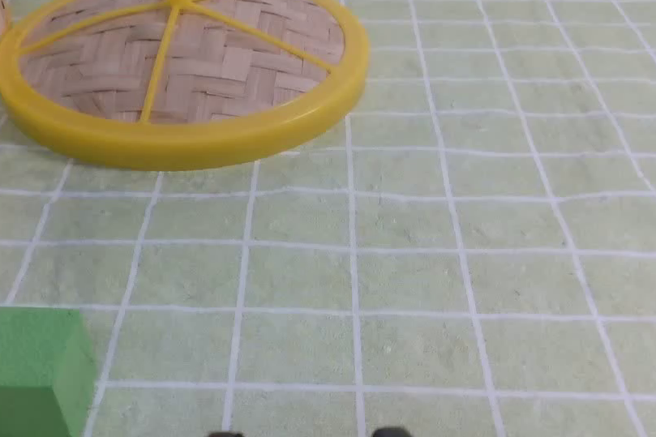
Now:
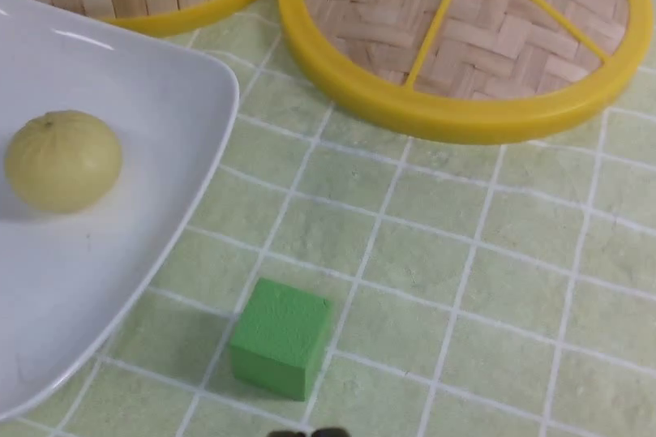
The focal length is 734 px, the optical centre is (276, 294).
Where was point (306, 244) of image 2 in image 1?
[57, 287]
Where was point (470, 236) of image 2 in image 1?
[239, 238]
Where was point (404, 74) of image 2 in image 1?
[137, 112]
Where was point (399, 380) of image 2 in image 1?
[187, 393]
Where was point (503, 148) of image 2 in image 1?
[257, 163]
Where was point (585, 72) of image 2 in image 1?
[315, 82]
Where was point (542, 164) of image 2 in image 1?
[298, 167]
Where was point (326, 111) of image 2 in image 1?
[65, 167]
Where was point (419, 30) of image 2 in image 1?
[143, 73]
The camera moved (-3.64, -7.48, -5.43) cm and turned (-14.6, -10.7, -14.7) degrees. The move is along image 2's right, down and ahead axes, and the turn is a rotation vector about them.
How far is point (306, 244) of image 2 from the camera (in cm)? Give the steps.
Match in image 1: (57, 287)
Lens distortion: small
Without the rotation = (57, 287) rotated by (14.6, 10.7, 14.7) degrees = (226, 61)
Parallax in y = 61 - 244 = -183 px
Pixels from centre = 61 - 294 = -233 px
Depth = (focal length * move down - pixels from centre * move ahead) / parallax = (734 * (-7.48) - (-233) * (-5.43)) / (-183) = (-5490.32 - 1265.19) / (-183) = -6755.51 / (-183) = 36.9 cm
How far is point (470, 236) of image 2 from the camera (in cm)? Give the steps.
Match in image 1: (239, 238)
Lens distortion: small
Without the rotation = (239, 238) rotated by (14.6, 10.7, 14.7) degrees = (419, 52)
Parallax in y = 52 - 236 = -184 px
Pixels from centre = 52 - 294 = -242 px
Depth = (focal length * move down - pixels from centre * move ahead) / parallax = (734 * (-7.48) - (-242) * (-5.43)) / (-184) = (-5490.32 - 1314.06) / (-184) = -6804.38 / (-184) = 37.0 cm
